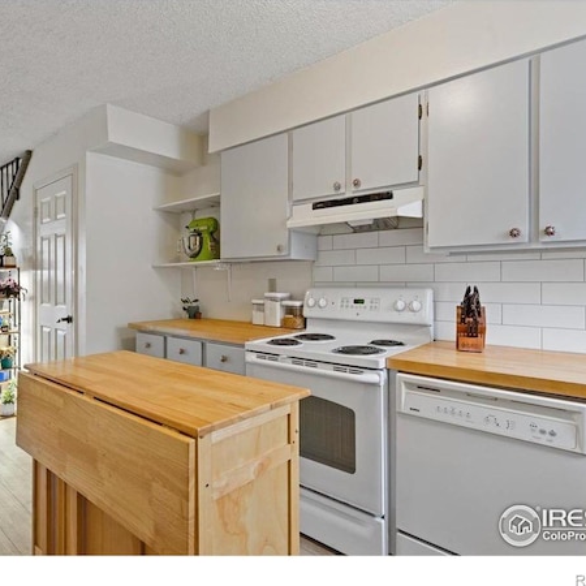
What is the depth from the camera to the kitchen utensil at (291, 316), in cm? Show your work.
Opposite edges: (293, 300), (293, 329)
Physical size across the view: about 19.6 cm
Size in pixels = 329 - 300 = 29 px
Focal length: about 420 px
Distance from the camera = focal length * physical size / size in pixels = 420 * 19.6 / 29 = 283.9 cm
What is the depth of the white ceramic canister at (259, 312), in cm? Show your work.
Opposite edges: (258, 298), (258, 325)
Physical size across the view: about 18.9 cm
Size in pixels = 325 - 298 = 27 px
Distance from the camera = focal length * physical size / size in pixels = 420 * 18.9 / 27 = 294.0 cm
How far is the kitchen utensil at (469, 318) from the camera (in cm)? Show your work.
Opposite edges: (470, 285), (470, 352)
Physical size across the view: about 30.5 cm
Size in pixels = 352 - 285 = 67 px
Distance from the camera = focal length * physical size / size in pixels = 420 * 30.5 / 67 = 191.2 cm
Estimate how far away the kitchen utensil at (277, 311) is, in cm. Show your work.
Opposite edges: (276, 291), (276, 327)
Physical size across the view: about 24.5 cm
Size in pixels = 327 - 291 = 36 px
Distance from the camera = focal length * physical size / size in pixels = 420 * 24.5 / 36 = 285.8 cm
